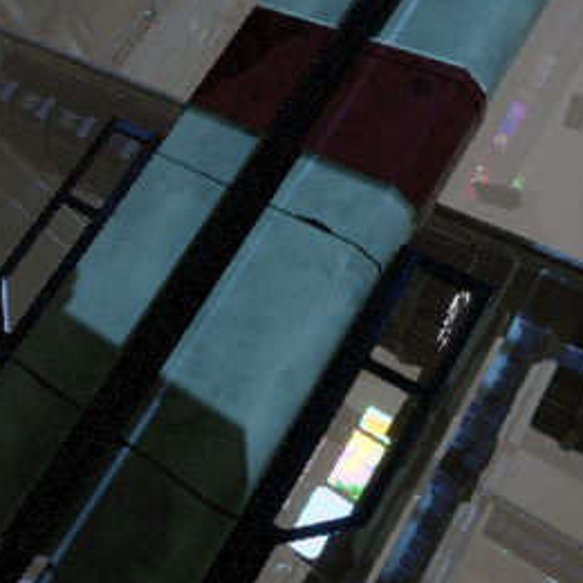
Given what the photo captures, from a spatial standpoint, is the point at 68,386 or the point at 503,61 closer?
the point at 68,386

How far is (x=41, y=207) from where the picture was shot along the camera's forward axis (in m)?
20.3

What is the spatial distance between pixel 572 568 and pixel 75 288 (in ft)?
125

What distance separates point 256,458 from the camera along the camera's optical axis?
494cm

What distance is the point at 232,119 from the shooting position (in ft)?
18.8

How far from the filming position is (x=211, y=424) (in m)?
4.90

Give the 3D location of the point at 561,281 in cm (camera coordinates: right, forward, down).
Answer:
(429, 1235, -24)

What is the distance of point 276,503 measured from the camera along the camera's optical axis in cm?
495

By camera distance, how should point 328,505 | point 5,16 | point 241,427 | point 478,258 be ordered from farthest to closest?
point 5,16 → point 328,505 → point 478,258 → point 241,427

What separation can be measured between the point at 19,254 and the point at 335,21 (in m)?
3.39

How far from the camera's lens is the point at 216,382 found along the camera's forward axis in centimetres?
500

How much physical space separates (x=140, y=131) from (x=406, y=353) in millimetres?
8901

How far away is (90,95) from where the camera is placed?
610 inches

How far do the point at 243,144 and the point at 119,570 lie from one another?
126 inches

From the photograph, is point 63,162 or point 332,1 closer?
point 332,1

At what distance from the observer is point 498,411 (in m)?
11.8

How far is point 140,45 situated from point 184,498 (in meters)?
39.4

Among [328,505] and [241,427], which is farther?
[328,505]

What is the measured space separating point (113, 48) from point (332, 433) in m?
24.6

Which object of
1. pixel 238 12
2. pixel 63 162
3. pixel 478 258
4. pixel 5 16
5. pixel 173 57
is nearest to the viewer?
pixel 478 258

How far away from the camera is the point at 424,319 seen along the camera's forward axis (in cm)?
1285

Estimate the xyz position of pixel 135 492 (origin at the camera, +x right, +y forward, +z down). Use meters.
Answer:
(-1.07, 4.84, 1.32)

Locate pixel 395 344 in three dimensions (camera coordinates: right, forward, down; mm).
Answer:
(1815, 13649, 896)
